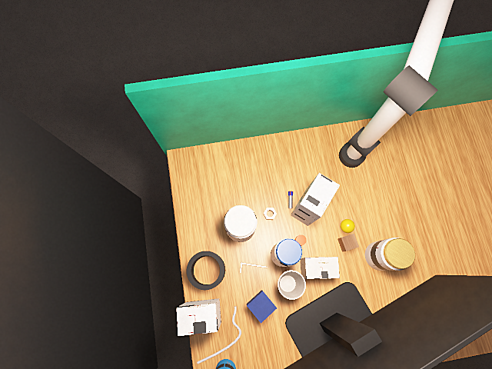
Compared with the ball located at (347, 225), is the spot at (389, 309) closer to the camera?
Answer:
yes
Which is farther out, the box located at (315, 200) or the spot at (426, 64)?
Answer:
box located at (315, 200)
Need depth of the spot at (241, 232) from the camera. In millimetres, please. Digits only.
Answer:
833
what is distance of the spot at (351, 239) to the camera
In millimetres, please. Digits only.
Answer:
933
Find the distance between the ball located at (347, 225) and the spot at (443, 64). In millimetres, please. Digits only.
Answer:
460
Measure the straight-line distance from the spot at (243, 219) to the box located at (315, 200). In millimetres, please. Digits only.
Answer:
182
need distance the spot at (351, 239) to the spot at (86, 316)
In millimetres, please. Digits only.
Answer:
726
So how far away from us is the spot at (86, 316) in this picture, in millimetres? Digits only.
Answer:
877
